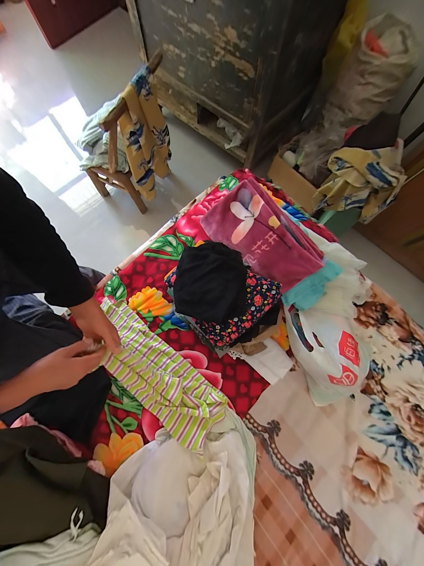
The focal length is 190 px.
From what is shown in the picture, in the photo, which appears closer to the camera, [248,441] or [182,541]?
[182,541]

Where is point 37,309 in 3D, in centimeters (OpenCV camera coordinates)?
(-56.9, 8.8, 62.7)

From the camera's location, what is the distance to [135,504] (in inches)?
18.19

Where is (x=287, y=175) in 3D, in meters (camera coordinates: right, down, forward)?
(0.450, -0.638, 1.140)

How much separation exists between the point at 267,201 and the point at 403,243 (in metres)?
1.138

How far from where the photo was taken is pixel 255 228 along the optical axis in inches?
21.64

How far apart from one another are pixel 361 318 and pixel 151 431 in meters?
0.786

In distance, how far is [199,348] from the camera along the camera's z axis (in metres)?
0.613

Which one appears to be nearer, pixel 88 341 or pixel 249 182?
pixel 88 341

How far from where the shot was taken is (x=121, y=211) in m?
1.485

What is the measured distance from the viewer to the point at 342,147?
34.07 inches

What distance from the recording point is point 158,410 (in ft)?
1.864

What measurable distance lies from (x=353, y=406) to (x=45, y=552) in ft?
2.761

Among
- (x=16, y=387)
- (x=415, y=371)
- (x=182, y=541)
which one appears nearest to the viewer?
(x=16, y=387)

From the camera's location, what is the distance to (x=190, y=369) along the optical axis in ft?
1.926

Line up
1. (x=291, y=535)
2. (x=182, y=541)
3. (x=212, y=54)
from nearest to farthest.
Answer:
(x=182, y=541) → (x=291, y=535) → (x=212, y=54)

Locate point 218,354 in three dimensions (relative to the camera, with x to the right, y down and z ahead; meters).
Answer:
(0.019, 0.206, 0.550)

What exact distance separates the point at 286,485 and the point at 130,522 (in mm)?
440

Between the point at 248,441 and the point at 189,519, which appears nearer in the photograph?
the point at 189,519

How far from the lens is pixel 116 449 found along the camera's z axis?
54.8cm

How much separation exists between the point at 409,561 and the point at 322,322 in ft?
2.336

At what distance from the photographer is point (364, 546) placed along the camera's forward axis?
1.790 feet

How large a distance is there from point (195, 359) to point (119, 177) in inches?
41.95
